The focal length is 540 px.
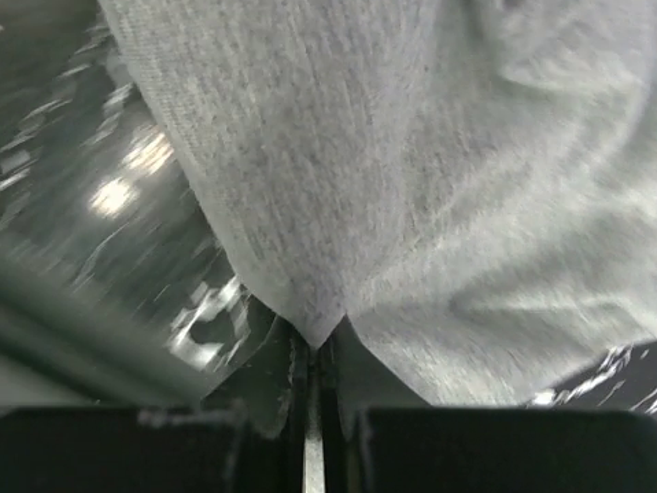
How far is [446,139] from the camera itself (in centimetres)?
17.0

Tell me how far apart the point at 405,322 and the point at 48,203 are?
0.125 metres

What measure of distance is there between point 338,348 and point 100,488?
0.076 m

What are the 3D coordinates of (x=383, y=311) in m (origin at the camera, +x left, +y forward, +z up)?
(-0.019, 0.190, -0.023)

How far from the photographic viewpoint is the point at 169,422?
34 mm

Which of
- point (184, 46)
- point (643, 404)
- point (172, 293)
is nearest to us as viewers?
point (184, 46)

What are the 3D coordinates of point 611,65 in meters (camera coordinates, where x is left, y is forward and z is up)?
(-0.089, 0.168, 0.057)

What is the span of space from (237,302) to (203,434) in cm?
16.7

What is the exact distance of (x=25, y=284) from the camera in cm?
17.9

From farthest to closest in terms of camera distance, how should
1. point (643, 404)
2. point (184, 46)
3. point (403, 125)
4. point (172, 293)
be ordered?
point (643, 404), point (172, 293), point (403, 125), point (184, 46)

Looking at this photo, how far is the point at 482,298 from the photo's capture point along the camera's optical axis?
20.1 centimetres

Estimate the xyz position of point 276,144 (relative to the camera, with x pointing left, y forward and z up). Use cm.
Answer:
(1.5, 14.9, 2.8)

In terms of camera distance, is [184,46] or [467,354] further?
[467,354]

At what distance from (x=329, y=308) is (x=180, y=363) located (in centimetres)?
10.0

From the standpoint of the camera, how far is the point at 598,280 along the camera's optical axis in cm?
20.4

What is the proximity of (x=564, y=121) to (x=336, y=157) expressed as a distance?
8.1 centimetres

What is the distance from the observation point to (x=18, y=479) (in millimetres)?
31

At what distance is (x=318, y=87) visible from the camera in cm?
14.6

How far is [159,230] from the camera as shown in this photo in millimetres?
177

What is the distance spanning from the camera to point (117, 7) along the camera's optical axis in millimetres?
137

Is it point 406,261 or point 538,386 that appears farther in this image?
point 538,386

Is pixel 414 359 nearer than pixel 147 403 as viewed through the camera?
Yes

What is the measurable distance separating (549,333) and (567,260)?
3.1 cm
